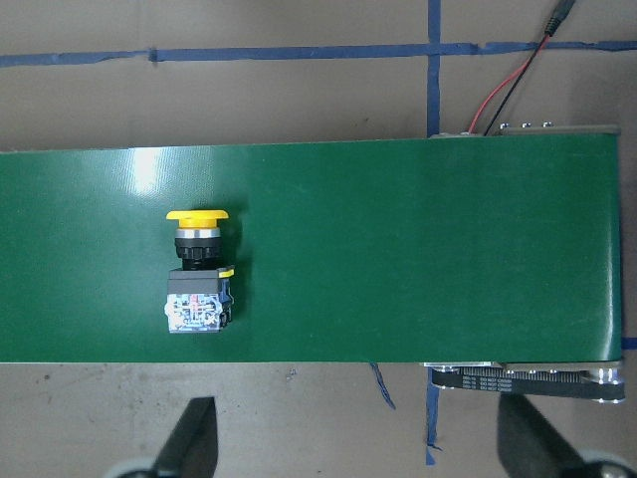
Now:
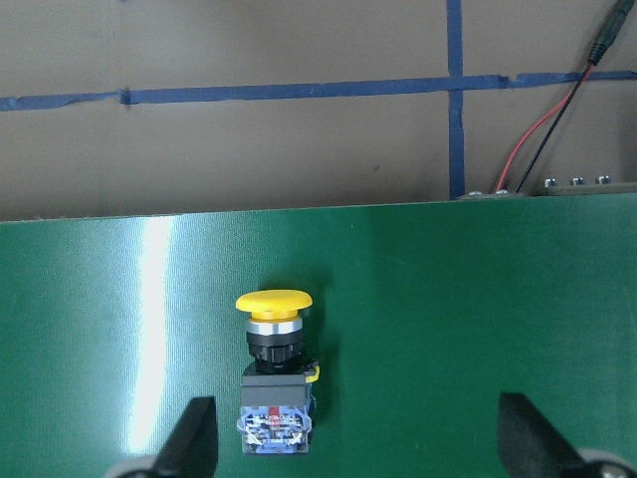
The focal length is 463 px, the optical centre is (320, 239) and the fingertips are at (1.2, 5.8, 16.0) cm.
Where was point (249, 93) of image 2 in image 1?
[259, 53]
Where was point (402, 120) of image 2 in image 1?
[388, 80]
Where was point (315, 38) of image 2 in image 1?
[316, 9]
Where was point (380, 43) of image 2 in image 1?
[371, 14]
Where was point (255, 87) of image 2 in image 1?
[264, 48]
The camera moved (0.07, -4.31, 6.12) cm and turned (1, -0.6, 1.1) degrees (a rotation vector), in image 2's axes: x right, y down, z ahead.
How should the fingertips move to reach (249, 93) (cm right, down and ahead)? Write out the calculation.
In image 1: (259, 53)
Lens distortion: small
Corrected for the turn = (259, 53) rotated by (-1, 0.6, -1.1) degrees = (261, 64)
Shift in y = 64 − 93 = -29 px
Pixels from centre = 64 − 239 = -175 px
Depth = (focal length × move down − pixels from centre × move ahead) ÷ shift = (463 × (-4.31) − (-175) × 6.12) ÷ (-29) = (-1995.53 − (-1071)) ÷ (-29) = -924.53 ÷ (-29) = 31.9 cm
Right of the camera = (x − centre x) × depth ÷ focal length = (249 − 320) × 31.9 ÷ 463 = -4.9 cm
Down from the camera = (y − centre y) × depth ÷ focal length = (93 − 239) × 31.9 ÷ 463 = -10.1 cm
Offset = (right, down, depth) − fingertips = (-4.9, -10.1, 31.9) − (1.2, 5.8, 16.0) = (-6.1, -15.9, 15.9) cm
Between the fingers? no
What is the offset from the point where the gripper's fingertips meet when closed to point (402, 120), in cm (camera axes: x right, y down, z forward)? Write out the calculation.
In image 1: (388, 80)
Lens distortion: small
Corrected for the turn = (388, 80) rotated by (-1, 0.6, -1.1) degrees = (390, 87)
Shift in y = 87 − 120 = -33 px
Pixels from centre = 87 − 239 = -152 px
Depth = (focal length × move down − pixels from centre × move ahead) ÷ shift = (463 × (-4.31) − (-152) × 6.12) ÷ (-33) = (-1995.53 − (-930.24)) ÷ (-33) = -1065.29 ÷ (-33) = 32.3 cm
Right of the camera = (x − centre x) × depth ÷ focal length = (402 − 320) × 32.3 ÷ 463 = 5.7 cm
Down from the camera = (y − centre y) × depth ÷ focal length = (120 − 239) × 32.3 ÷ 463 = -8.3 cm
Offset = (right, down, depth) − fingertips = (5.7, -8.3, 32.3) − (1.2, 5.8, 16.0) = (4.5, -14.1, 16.3) cm
Between the fingers? no
